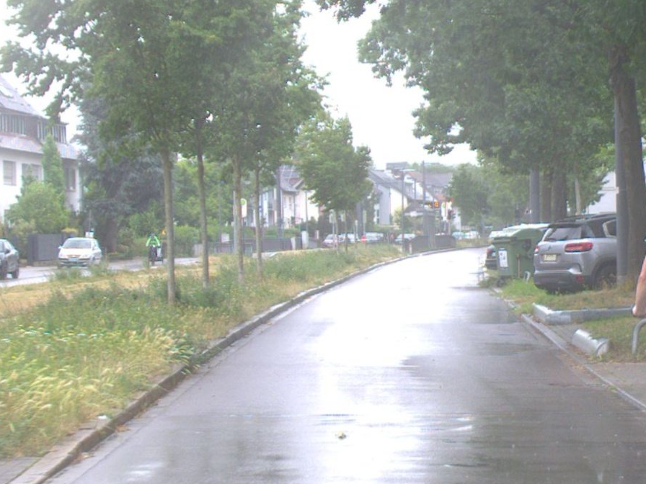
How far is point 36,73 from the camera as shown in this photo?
35.6m

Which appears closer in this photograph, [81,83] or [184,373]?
[184,373]

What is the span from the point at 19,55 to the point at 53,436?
1899 centimetres

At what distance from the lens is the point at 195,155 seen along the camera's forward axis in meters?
36.5

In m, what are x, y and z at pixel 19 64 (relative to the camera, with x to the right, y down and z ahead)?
(-4.36, -2.54, 35.73)

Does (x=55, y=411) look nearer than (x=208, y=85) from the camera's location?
Yes

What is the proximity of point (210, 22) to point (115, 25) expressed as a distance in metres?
1.38

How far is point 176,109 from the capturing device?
35705 millimetres

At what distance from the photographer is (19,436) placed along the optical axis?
16.9 meters

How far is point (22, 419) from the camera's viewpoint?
17.2 m

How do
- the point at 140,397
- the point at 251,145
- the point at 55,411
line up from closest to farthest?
the point at 55,411 → the point at 140,397 → the point at 251,145

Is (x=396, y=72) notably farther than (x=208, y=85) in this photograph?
Yes

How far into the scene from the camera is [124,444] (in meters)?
17.6

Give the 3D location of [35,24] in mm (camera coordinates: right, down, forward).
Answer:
(-4179, -3140, 36110)

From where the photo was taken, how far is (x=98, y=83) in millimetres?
36274

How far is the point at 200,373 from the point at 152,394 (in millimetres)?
3826

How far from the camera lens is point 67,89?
3613 cm

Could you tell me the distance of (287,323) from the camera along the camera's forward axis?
38580 mm

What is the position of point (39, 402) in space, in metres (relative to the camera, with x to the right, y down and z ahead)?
(-1.98, 1.12, 17.36)

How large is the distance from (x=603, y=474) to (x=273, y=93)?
3033 centimetres

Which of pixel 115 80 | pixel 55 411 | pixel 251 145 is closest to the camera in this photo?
pixel 55 411

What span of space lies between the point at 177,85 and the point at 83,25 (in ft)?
5.44

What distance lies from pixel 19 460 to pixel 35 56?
20.0 meters
